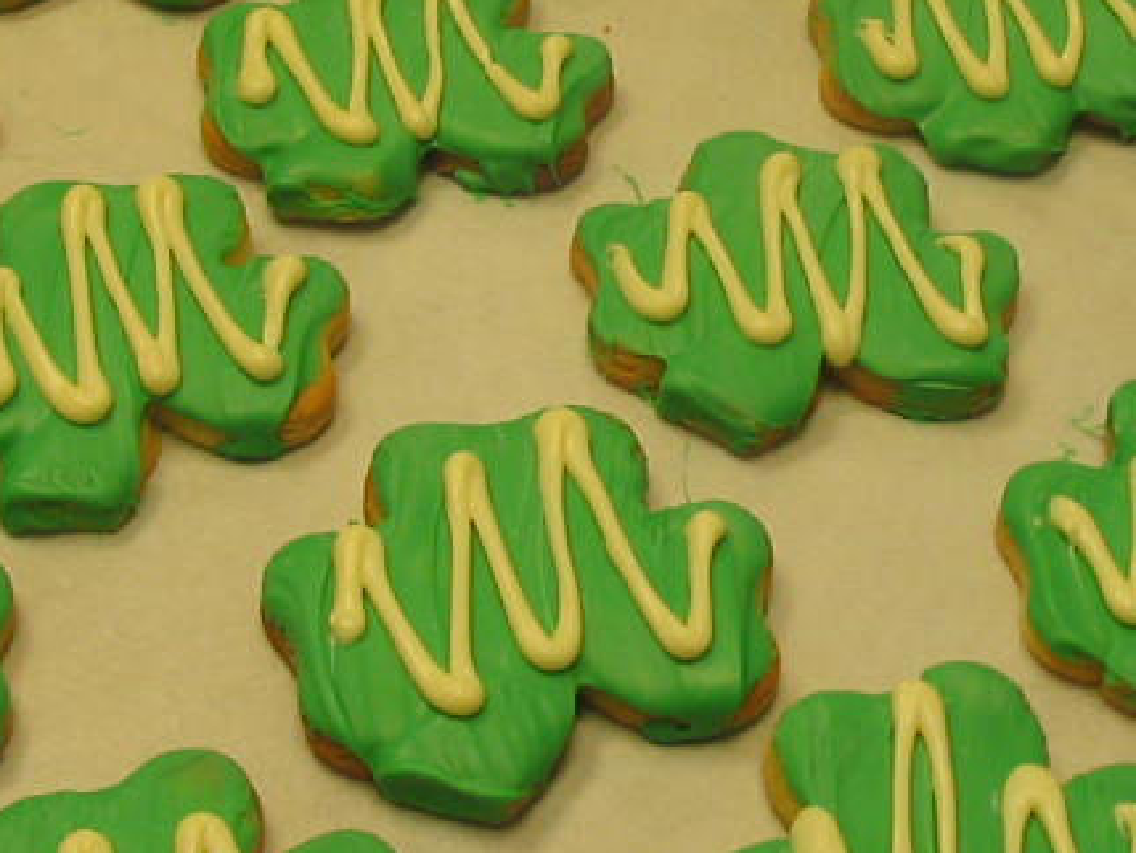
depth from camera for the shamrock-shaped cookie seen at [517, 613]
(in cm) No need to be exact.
62

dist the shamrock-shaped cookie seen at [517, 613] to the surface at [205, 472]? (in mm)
71

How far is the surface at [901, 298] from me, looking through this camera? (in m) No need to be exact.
0.67

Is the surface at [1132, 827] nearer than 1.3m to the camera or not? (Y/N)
Y.

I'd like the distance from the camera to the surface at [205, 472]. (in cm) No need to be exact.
66

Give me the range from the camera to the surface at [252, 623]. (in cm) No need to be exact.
63

